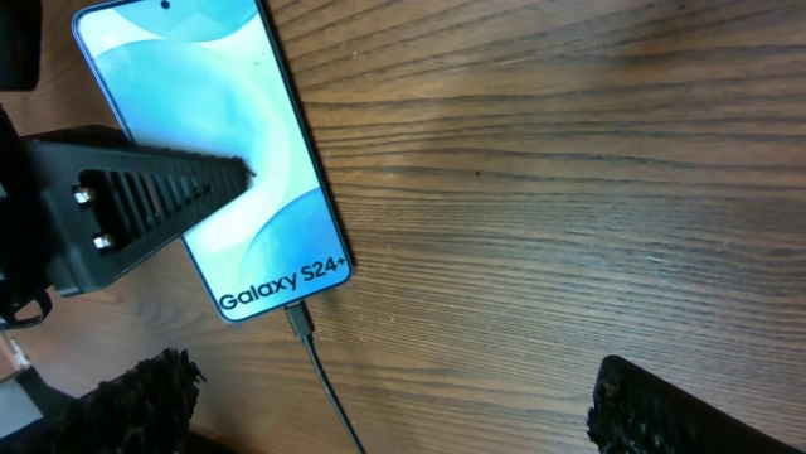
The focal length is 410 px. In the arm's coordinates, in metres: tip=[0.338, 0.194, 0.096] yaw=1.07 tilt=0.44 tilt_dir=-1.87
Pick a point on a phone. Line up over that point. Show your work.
Phone: pixel (183, 56)
Where the gripper would land: (502, 199)
Error right in the image ≈ -0.149 m
Error up in the image ≈ 0.052 m
Image right, in the arm's axes = (cos(yaw), sin(yaw)) = (cos(1.07), sin(1.07)) = (0.480, 0.877)
Image up, in the arm's axes = (-sin(yaw), cos(yaw)) = (-0.877, 0.480)
Move = error right · image right + error up · image up = -0.149 · (0.480, 0.877) + 0.052 · (-0.877, 0.480) = (-0.117, -0.106) m
New position = tip + move = (0.338, 0.194) + (-0.117, -0.106) = (0.221, 0.088) m
Distance to move = √((-0.117)² + (-0.106)²) = 0.158 m
Lined up before the move (within 0.02 m)? 0.158 ≥ 0.02, so no
